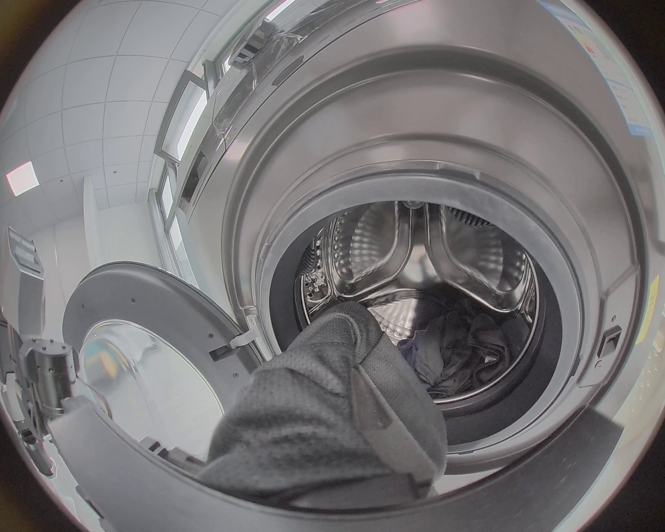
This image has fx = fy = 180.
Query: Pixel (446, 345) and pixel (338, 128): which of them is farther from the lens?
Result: pixel (446, 345)
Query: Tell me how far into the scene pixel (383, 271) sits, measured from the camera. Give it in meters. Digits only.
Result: 0.42
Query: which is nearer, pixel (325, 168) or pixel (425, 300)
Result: pixel (325, 168)
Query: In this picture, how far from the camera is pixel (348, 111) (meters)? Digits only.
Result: 0.09
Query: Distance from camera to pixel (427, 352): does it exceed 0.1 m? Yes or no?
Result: yes
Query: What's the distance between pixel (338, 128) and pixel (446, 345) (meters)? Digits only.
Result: 0.32
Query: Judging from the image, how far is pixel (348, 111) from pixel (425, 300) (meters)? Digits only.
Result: 0.40
